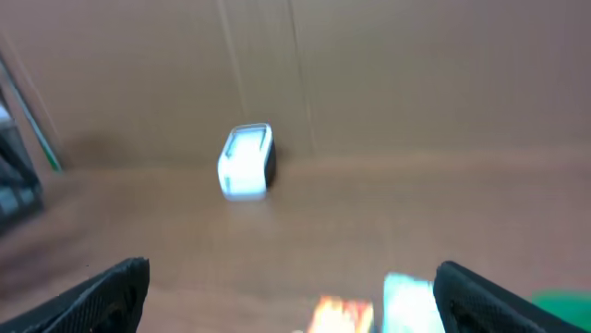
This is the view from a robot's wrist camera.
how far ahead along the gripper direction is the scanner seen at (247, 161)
16.4 in

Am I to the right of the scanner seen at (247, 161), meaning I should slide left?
Yes

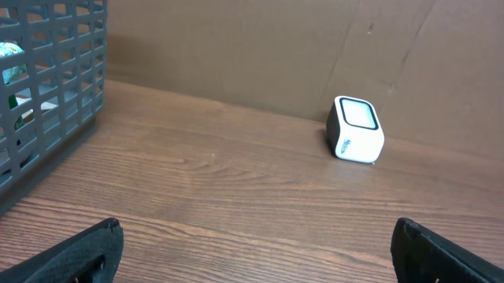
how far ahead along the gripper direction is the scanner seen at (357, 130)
14.4 in

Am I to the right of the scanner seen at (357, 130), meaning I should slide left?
No

